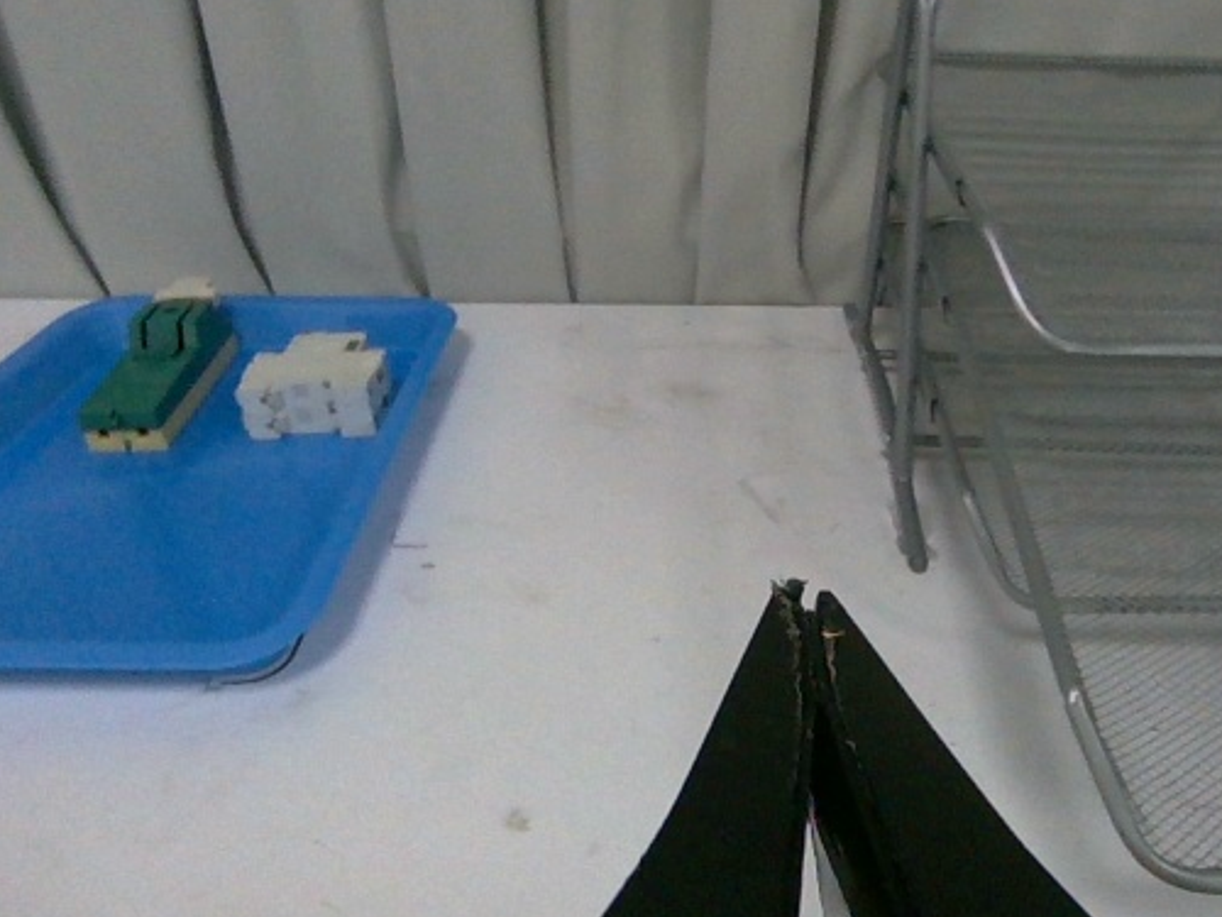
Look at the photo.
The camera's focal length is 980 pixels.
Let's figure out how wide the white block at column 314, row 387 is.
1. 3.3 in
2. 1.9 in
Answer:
1. 3.3 in
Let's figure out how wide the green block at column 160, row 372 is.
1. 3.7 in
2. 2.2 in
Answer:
2. 2.2 in
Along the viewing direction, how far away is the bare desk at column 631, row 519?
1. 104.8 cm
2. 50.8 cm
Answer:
2. 50.8 cm
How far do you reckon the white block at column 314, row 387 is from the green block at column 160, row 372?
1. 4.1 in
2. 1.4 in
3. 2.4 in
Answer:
1. 4.1 in
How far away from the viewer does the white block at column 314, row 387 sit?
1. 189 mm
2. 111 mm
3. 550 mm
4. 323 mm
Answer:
3. 550 mm
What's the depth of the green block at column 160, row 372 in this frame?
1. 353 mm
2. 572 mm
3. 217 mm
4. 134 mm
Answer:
2. 572 mm
